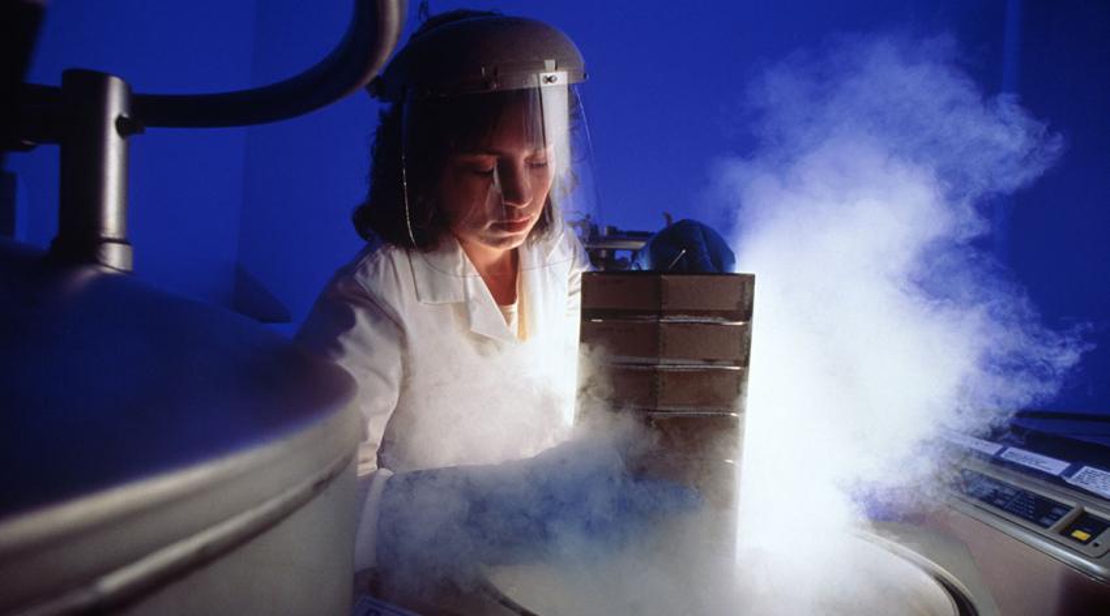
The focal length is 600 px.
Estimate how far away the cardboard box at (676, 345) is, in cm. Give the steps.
Edges: (581, 339), (749, 343)
Physical size ~ 21.6 cm
Size in the image = sqrt((749 - 581)**2 + (343 - 339)**2) = 168 px
Depth = focal length * physical size / size in the image = 600 * 21.6 / 168 = 77.1 cm
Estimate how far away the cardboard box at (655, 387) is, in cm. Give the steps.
Edges: (582, 386), (744, 391)
Physical size ~ 21.2 cm
Size in the image = sqrt((744 - 582)**2 + (391 - 386)**2) = 162 px
Depth = focal length * physical size / size in the image = 600 * 21.2 / 162 = 78.5 cm
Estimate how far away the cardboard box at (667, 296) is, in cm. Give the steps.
Edges: (582, 293), (753, 297)
Physical size ~ 21.9 cm
Size in the image = sqrt((753 - 582)**2 + (297 - 293)**2) = 171 px
Depth = focal length * physical size / size in the image = 600 * 21.9 / 171 = 76.8 cm
